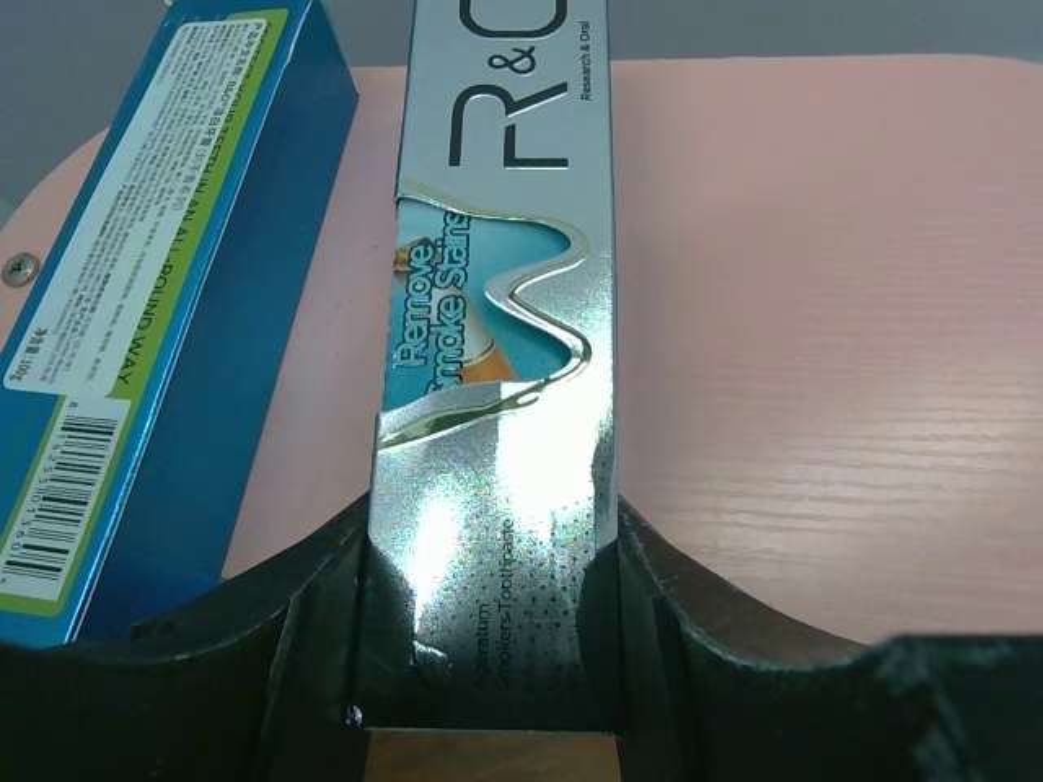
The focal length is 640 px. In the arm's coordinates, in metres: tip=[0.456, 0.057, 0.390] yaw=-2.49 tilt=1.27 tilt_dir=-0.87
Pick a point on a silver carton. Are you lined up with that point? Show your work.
Silver carton: pixel (497, 409)
Going straight down, the gripper lands at: (496, 501)
Gap right in the picture ≈ 0.008 m
Gap up in the picture ≈ 0.007 m
Picture right, in the arm's axes = (cos(yaw), sin(yaw)) = (cos(-2.49), sin(-2.49)) = (-0.795, -0.606)
Picture up, in the arm's axes = (-sin(yaw), cos(yaw)) = (0.606, -0.795)
Move = gap right * picture right + gap up * picture up = 0.008 * (-0.795, -0.606) + 0.007 * (0.606, -0.795) = (-0.002, -0.010) m
New position = tip + move = (0.456, 0.057) + (-0.002, -0.010) = (0.454, 0.047) m
Distance to move = sqrt((-0.002)^2 + (-0.010)^2) = 0.010 m
Lined up (within 0.02 m)? 0.010 < 0.02, so yes
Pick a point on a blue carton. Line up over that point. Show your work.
Blue carton: pixel (155, 294)
Going straight down, the gripper lands at: (496, 501)
Gap right in the picture ≈ -0.077 m
Gap up in the picture ≈ 0.044 m
Picture right, in the arm's axes = (cos(yaw), sin(yaw)) = (cos(-2.49), sin(-2.49)) = (-0.795, -0.606)
Picture up, in the arm's axes = (-sin(yaw), cos(yaw)) = (0.606, -0.795)
Move = gap right * picture right + gap up * picture up = -0.077 * (-0.795, -0.606) + 0.044 * (0.606, -0.795) = (0.088, 0.012) m
New position = tip + move = (0.456, 0.057) + (0.088, 0.012) = (0.544, 0.069) m
Distance to move = sqrt(0.088^2 + 0.012^2) = 0.089 m
Lined up already (within 0.02 m)? 0.089 >= 0.02, so no
